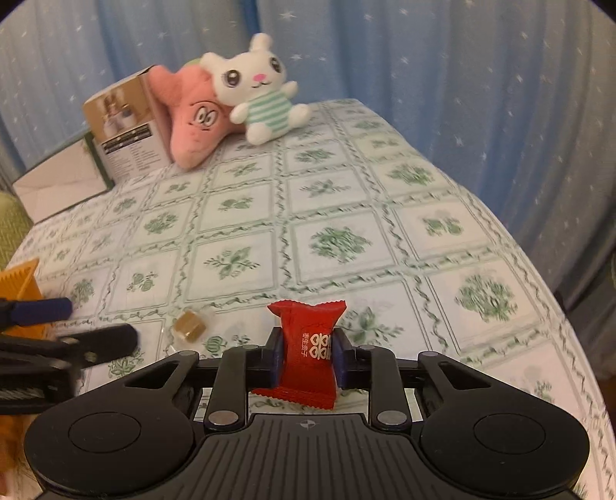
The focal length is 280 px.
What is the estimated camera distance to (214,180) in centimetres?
37.0

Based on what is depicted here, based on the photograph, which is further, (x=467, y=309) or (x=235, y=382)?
(x=467, y=309)

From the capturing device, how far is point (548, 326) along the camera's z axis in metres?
0.162

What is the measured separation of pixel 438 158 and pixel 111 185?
784mm

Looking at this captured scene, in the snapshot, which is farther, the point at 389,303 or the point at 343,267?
the point at 343,267

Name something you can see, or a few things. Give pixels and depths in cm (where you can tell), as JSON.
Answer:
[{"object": "white bunny plush", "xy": [257, 96], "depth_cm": 38.0}, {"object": "red wrapped candy", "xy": [310, 348], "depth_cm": 13.4}, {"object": "flat white box", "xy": [57, 185]}, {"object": "pink plush", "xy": [192, 123], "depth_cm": 40.4}, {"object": "printed box", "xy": [126, 131], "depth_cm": 39.4}]

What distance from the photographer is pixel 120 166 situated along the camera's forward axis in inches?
17.24

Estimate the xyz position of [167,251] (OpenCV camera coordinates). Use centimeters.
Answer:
(-15.0, -1.6, 28.6)

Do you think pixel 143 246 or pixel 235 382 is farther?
pixel 143 246

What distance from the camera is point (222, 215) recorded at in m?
0.310

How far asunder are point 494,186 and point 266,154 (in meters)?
0.711

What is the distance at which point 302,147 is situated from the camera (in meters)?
0.403

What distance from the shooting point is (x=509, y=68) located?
441 millimetres

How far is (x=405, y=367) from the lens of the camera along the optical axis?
0.286ft

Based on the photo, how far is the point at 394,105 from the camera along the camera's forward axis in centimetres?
61.3

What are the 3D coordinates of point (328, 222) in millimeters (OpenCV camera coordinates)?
(21, -43, 278)

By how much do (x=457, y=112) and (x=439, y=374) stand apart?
731mm

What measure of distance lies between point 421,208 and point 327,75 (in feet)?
1.470
